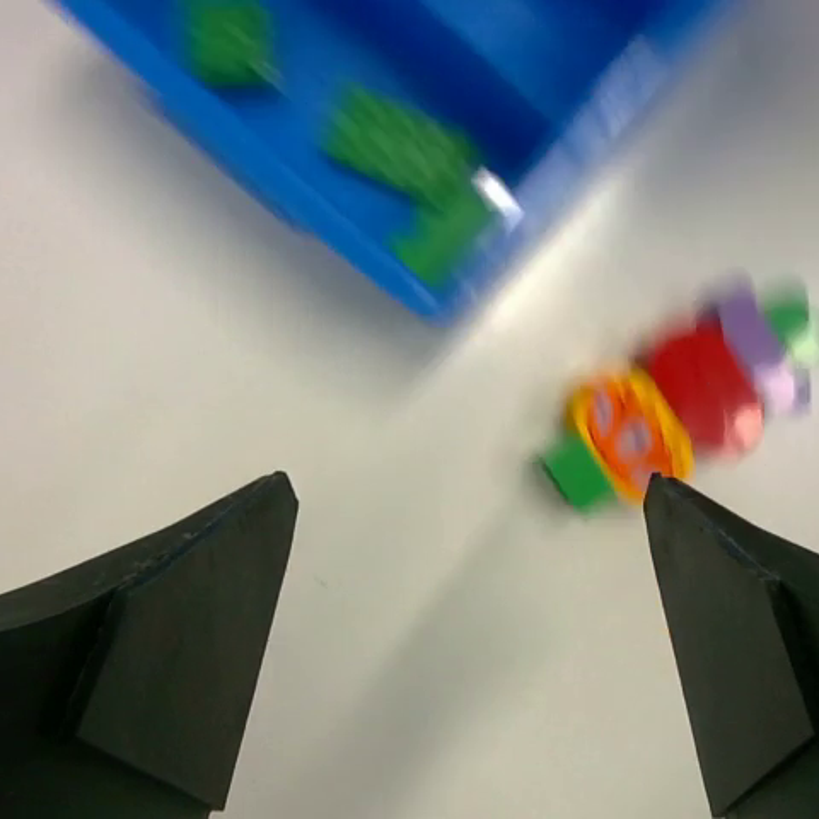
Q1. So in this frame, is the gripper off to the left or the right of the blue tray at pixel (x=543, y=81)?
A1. Left.

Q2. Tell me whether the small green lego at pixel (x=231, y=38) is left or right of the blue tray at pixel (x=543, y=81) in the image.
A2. Left.

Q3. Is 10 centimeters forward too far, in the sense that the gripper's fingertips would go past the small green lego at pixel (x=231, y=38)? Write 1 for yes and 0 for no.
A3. 0

